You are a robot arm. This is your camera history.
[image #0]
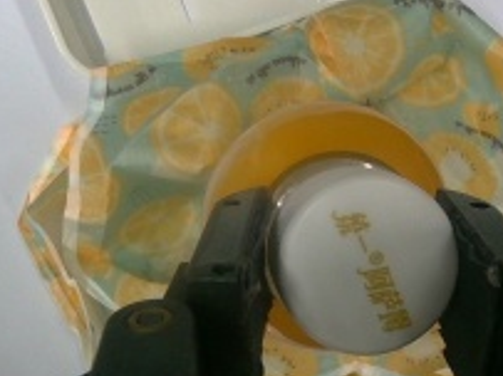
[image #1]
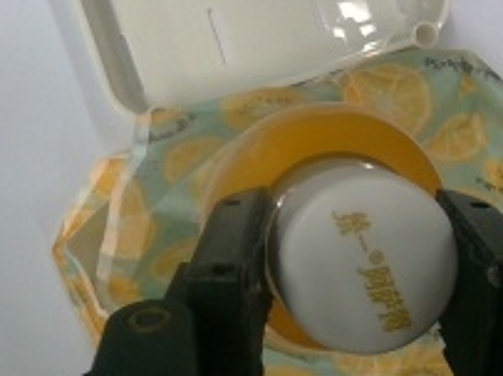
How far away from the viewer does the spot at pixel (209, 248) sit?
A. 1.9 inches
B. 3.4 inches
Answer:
B. 3.4 inches
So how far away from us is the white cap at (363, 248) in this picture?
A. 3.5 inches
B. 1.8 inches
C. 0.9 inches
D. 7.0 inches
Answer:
A. 3.5 inches
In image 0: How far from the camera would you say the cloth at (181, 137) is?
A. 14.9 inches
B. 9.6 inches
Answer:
B. 9.6 inches
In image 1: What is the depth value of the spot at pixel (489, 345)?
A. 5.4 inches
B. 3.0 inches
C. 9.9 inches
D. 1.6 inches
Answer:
B. 3.0 inches
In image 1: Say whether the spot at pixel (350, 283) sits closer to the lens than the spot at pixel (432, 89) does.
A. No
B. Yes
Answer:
B. Yes
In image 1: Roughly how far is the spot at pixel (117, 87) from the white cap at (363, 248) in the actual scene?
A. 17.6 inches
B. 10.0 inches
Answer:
B. 10.0 inches
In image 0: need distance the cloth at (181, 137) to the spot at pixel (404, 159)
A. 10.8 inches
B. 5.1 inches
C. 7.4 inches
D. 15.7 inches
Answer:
B. 5.1 inches
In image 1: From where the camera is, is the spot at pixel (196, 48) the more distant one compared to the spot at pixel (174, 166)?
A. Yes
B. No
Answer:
A. Yes
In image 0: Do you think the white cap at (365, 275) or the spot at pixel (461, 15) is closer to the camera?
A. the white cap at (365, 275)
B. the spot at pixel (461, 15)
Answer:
A. the white cap at (365, 275)
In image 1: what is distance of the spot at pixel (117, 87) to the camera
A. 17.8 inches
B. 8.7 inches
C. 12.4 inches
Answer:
C. 12.4 inches
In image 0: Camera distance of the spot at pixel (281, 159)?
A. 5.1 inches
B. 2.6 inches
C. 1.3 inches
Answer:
A. 5.1 inches
